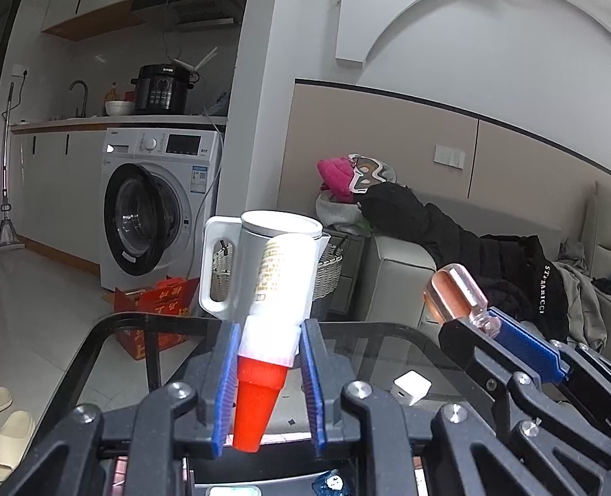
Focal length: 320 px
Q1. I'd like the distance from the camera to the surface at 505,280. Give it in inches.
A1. 40.5 inches.

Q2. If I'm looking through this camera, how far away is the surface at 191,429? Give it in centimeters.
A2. The surface at 191,429 sits about 6.4 centimeters away.

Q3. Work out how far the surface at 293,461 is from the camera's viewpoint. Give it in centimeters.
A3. I'd estimate 26.2 centimeters.

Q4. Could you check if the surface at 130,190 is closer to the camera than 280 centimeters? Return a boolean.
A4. true

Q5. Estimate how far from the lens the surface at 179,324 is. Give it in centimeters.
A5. Roughly 54.9 centimeters from the viewpoint.

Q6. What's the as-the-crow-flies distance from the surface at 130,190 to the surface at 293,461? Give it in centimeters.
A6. Estimated: 131.1 centimeters.

